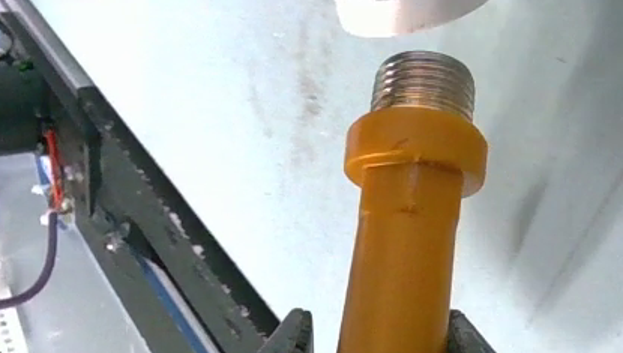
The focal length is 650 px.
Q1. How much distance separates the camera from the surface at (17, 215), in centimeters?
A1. 71.6 cm

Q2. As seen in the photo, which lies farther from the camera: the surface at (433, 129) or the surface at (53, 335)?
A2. the surface at (53, 335)

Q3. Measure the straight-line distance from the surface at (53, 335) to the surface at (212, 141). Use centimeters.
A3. 48.3 cm

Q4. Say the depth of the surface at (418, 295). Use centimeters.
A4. 10.8 cm

